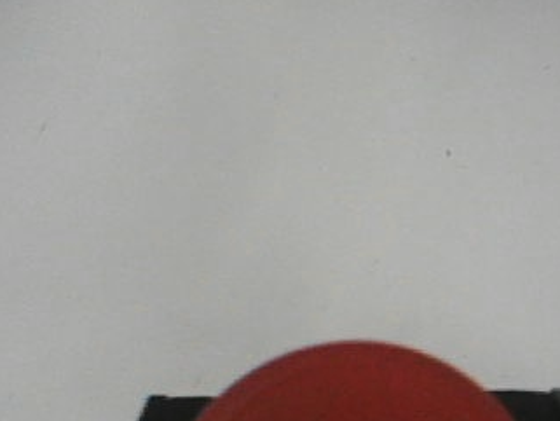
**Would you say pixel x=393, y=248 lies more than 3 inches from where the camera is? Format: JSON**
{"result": true}

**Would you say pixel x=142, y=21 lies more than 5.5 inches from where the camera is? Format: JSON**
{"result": true}

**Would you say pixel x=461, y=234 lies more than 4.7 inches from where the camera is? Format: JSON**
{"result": true}

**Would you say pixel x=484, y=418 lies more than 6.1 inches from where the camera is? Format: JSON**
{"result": false}

